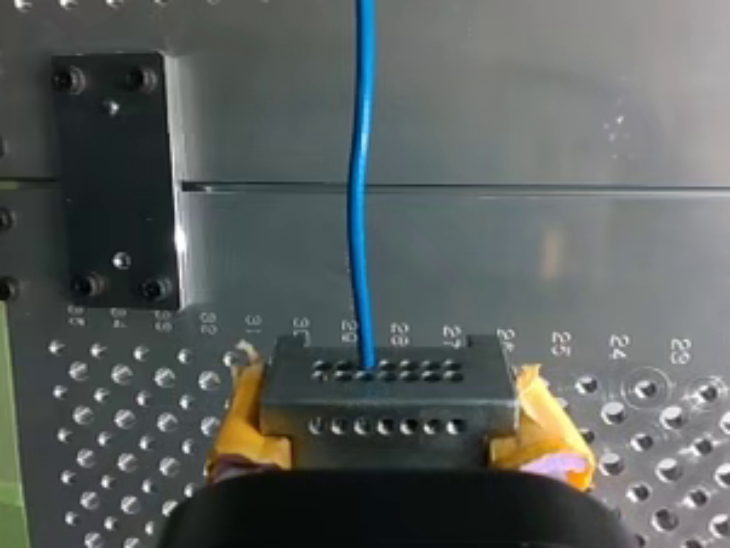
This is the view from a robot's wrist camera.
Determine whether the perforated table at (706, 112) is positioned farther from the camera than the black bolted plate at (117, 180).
no
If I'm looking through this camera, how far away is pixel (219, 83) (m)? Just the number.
0.278
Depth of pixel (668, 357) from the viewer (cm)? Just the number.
25.7
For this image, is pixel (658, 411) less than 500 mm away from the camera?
yes
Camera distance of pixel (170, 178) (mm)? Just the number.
285
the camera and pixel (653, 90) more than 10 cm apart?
yes
